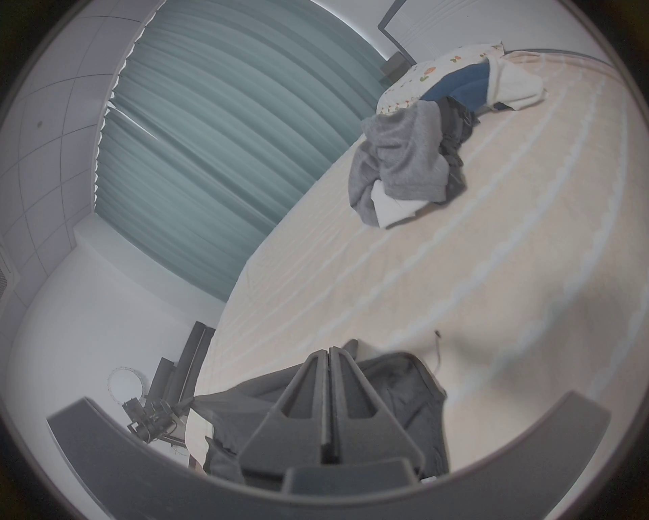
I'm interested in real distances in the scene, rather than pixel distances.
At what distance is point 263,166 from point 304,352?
1483mm

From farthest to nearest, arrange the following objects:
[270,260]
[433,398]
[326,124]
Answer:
1. [326,124]
2. [270,260]
3. [433,398]

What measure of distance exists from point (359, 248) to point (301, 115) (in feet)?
4.38

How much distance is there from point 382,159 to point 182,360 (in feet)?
8.82

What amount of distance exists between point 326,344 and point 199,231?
203.4 centimetres

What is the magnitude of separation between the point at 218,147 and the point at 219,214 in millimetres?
646

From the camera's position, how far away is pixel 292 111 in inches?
41.87

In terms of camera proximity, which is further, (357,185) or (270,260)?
(270,260)

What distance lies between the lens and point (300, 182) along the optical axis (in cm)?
141.9

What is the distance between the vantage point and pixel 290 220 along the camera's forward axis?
1.05m

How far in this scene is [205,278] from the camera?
211.9 centimetres

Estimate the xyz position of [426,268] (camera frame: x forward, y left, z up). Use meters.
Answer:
(0.196, -0.126, -0.011)

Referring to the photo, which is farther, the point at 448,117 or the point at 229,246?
the point at 229,246

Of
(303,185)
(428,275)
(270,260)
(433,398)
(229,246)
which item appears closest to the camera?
(433,398)

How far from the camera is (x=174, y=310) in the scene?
1.86 metres

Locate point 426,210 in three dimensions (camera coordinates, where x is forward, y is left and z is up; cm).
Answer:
(24.4, -15.9, 7.7)

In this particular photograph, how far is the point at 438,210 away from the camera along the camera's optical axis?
0.739 ft

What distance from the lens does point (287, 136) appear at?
1.19 m

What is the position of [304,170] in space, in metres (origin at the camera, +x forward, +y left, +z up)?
(1.357, 0.166, 0.743)

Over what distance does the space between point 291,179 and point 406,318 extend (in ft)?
4.86

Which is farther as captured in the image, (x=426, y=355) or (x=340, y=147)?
(x=340, y=147)

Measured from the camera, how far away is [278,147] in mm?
1235

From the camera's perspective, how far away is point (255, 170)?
1.34m
